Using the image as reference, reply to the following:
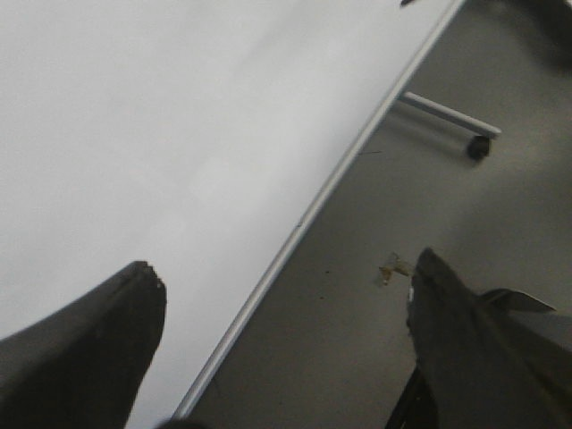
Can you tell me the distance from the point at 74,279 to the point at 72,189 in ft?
0.231

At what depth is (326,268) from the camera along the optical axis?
1.135 metres

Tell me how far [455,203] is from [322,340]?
0.501 meters

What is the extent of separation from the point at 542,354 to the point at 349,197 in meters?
1.139

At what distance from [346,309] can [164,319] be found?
1020mm

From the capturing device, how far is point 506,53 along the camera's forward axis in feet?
4.396

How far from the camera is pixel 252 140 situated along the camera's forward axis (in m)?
0.425

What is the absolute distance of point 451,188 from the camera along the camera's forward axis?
1.185 meters

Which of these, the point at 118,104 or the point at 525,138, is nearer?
the point at 118,104

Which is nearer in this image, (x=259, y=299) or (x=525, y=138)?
(x=259, y=299)

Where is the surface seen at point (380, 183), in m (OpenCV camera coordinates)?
(0.258, -0.030, 1.209)

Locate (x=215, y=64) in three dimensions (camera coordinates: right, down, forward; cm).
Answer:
(-6.1, -11.2, 38.0)

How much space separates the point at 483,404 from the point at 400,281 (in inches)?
42.10

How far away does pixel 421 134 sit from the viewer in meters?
1.260

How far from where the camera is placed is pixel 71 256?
0.335 metres

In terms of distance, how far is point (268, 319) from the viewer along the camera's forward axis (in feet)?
3.614

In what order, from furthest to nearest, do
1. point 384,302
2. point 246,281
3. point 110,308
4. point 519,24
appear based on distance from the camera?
point 519,24 → point 384,302 → point 246,281 → point 110,308

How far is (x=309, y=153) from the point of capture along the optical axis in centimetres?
48.1

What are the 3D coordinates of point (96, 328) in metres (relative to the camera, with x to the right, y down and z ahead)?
(-0.036, 0.025, 0.083)

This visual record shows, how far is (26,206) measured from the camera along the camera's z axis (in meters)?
0.308

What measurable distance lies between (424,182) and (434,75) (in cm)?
36.0

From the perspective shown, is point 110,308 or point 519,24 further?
point 519,24

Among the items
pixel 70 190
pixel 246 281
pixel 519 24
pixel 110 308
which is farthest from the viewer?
pixel 519 24
